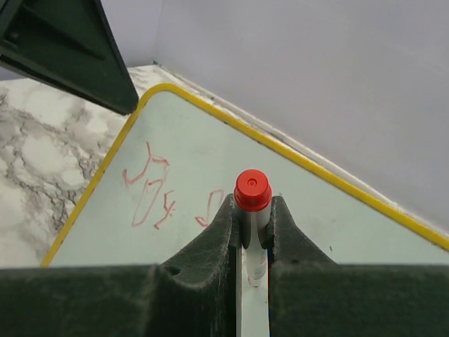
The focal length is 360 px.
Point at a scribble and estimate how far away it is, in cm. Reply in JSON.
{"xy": [215, 196], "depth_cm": 22.5}
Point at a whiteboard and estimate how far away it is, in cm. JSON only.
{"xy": [176, 159], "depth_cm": 23.6}
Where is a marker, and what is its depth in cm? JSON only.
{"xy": [252, 194], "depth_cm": 10.0}
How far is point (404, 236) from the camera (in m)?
0.194
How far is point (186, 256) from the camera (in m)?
0.084
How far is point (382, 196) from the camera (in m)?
0.644
